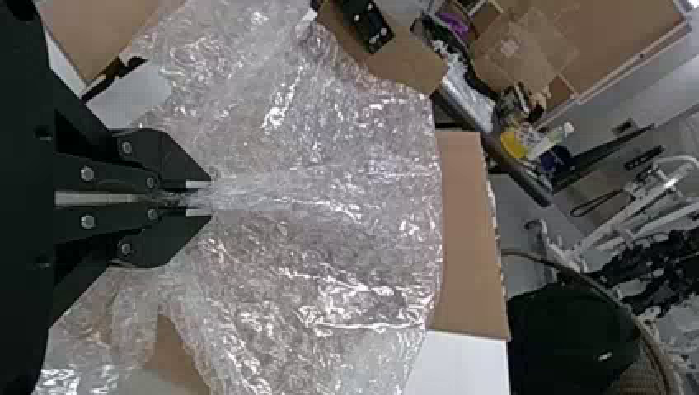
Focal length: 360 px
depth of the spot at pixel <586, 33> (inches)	111.0
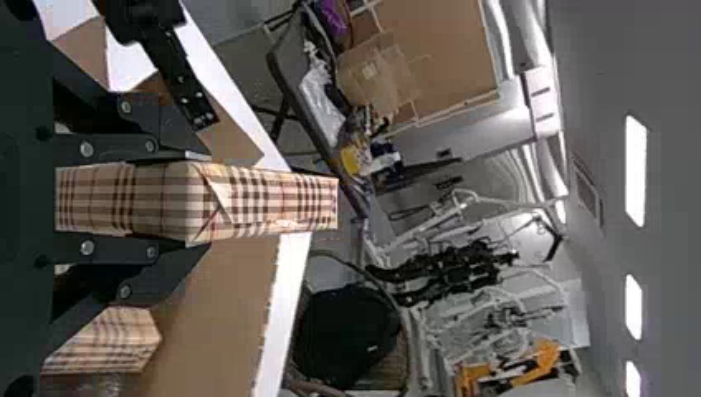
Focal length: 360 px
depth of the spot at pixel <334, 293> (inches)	56.1
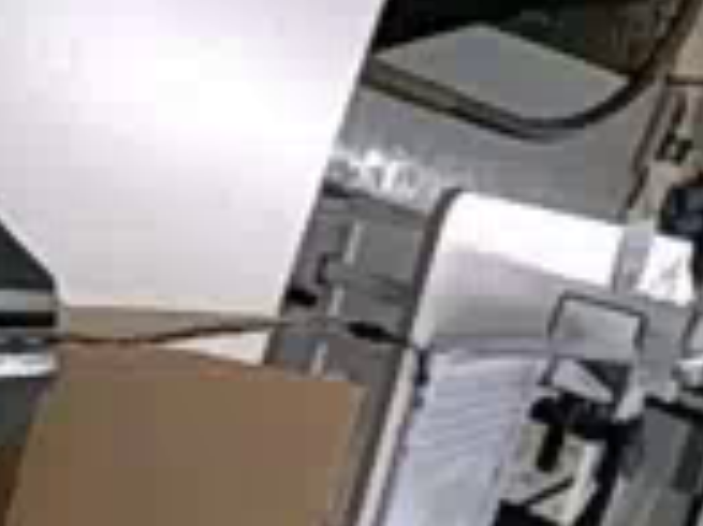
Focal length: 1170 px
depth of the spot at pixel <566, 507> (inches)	53.9
